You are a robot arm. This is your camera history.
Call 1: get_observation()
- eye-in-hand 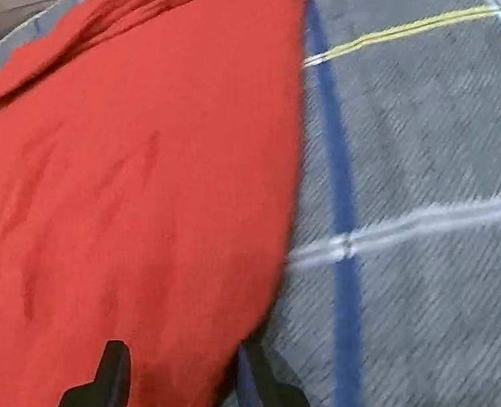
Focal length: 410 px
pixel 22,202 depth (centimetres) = 23.3
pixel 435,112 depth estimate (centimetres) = 14.6
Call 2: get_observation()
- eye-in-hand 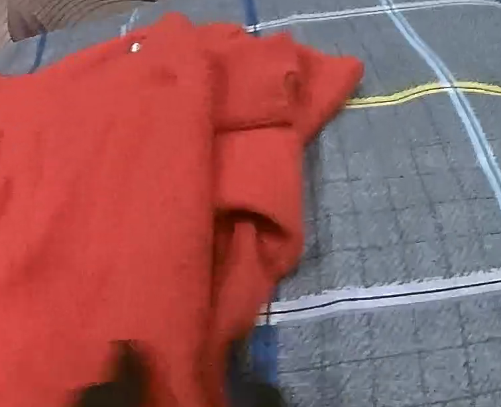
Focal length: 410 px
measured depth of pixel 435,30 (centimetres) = 23.6
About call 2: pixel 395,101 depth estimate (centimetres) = 19.8
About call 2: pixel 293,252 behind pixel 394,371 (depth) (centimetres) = 2.2
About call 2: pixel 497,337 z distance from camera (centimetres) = 11.3
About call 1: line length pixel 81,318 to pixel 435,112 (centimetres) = 16.6
